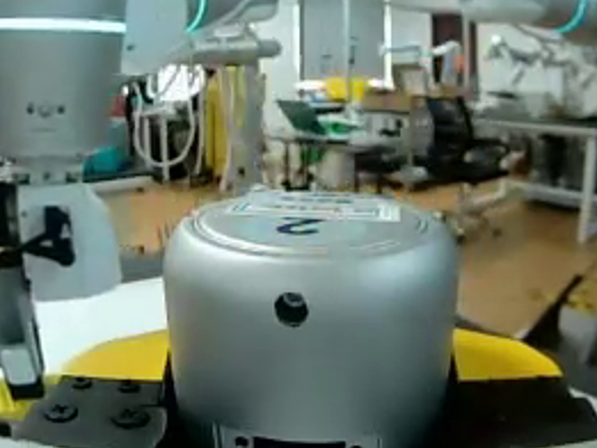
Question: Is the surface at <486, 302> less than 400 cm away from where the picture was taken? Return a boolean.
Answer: true

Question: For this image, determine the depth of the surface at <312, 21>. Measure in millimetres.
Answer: around 4904 mm

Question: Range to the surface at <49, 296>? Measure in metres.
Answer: around 0.276 m

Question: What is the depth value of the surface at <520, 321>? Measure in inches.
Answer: around 76.4 in

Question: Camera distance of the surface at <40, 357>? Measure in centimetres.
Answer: around 28.2 cm

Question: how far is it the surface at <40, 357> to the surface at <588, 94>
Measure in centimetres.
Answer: around 351.8 cm

